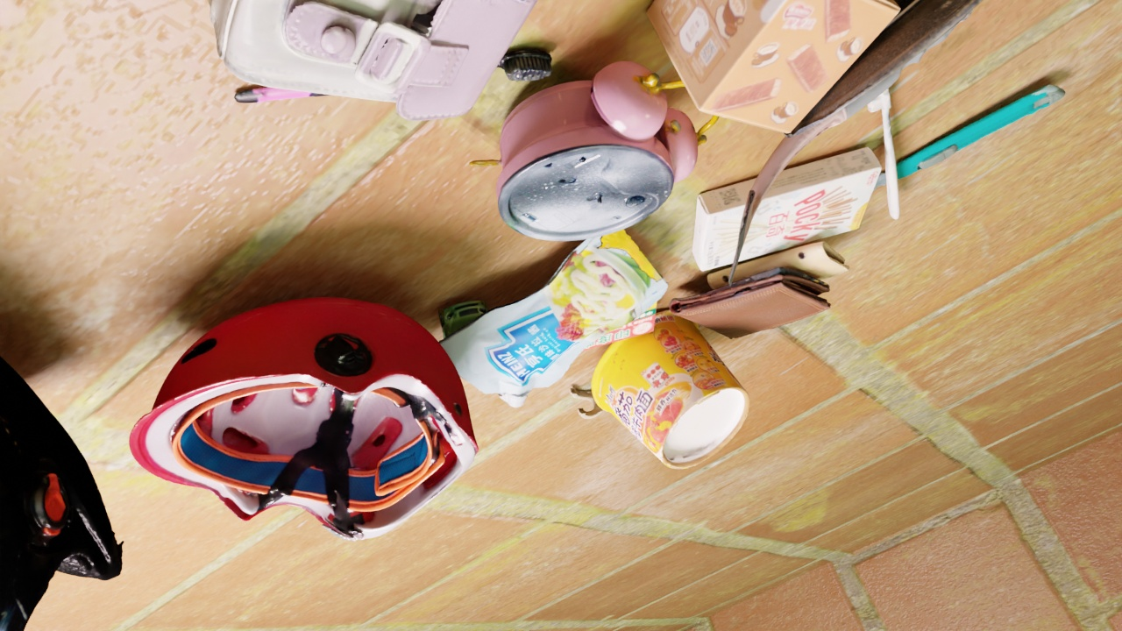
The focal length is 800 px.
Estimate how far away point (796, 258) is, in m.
0.768
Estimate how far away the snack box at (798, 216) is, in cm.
70.7
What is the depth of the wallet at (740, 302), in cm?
77.6
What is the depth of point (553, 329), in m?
0.677
